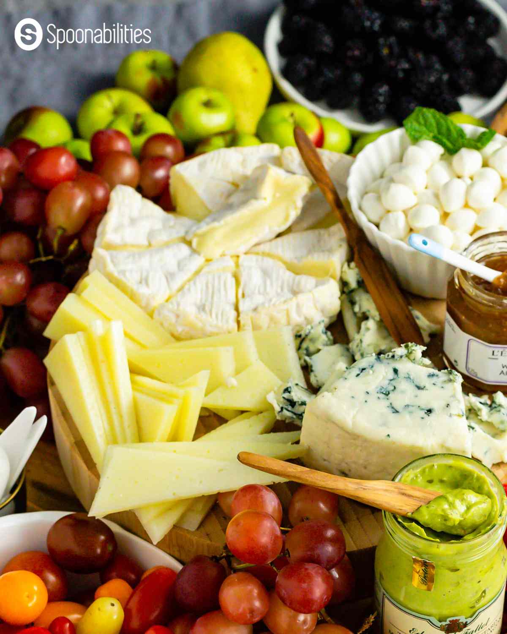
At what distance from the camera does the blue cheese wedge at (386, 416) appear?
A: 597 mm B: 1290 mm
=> A
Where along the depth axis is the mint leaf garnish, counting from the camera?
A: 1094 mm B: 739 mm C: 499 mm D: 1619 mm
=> B
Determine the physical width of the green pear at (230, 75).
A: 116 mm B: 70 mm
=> B
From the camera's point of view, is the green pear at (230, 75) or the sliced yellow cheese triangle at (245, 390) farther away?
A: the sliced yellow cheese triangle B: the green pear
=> B
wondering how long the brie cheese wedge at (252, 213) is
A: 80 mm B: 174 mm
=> A
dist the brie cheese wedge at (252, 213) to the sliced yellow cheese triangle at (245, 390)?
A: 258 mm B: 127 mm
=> B
